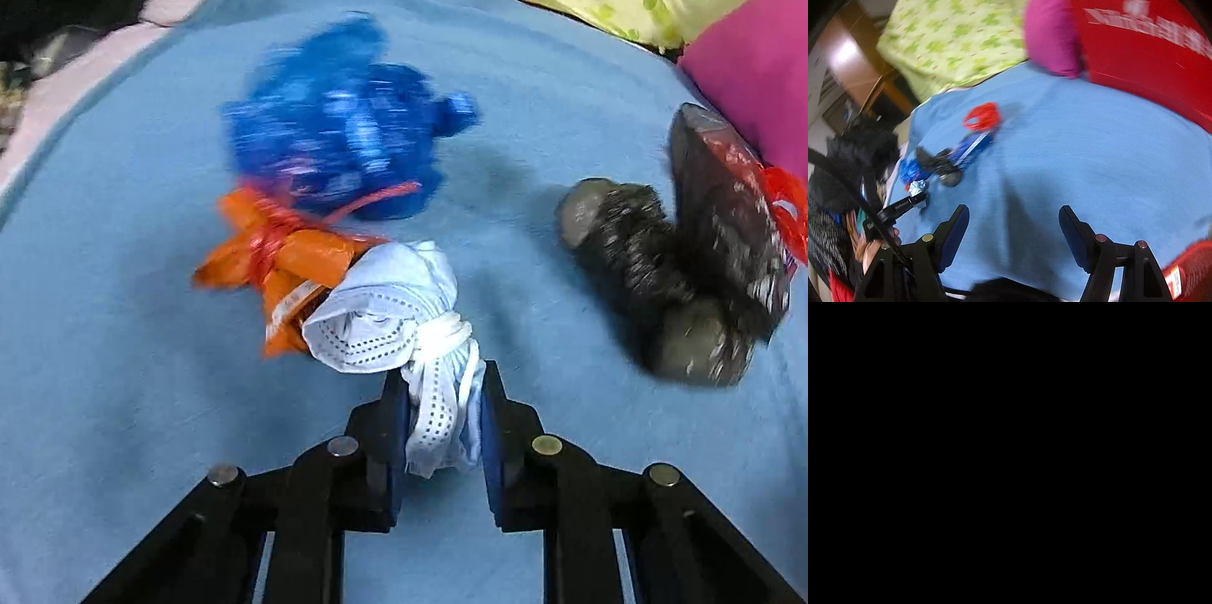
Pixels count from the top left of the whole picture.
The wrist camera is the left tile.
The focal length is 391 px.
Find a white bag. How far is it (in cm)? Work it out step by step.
Position in the image: (375, 320)
Opposite edges: (348, 269), (475, 424)
Size in the image = sqrt((475 - 348)^2 + (424 - 269)^2) = 200 px
Physical size ≈ 5.7 cm
Depth = focal length * physical size / size in the image = 391 * 5.7 / 200 = 11.1 cm
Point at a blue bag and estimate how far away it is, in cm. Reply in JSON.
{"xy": [337, 136], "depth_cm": 13.2}
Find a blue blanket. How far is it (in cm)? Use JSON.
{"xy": [122, 377], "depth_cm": 11.1}
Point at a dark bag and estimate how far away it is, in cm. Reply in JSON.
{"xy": [693, 269], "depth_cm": 14.3}
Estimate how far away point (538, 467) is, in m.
0.072
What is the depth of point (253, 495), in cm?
6.5
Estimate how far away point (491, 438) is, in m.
0.083
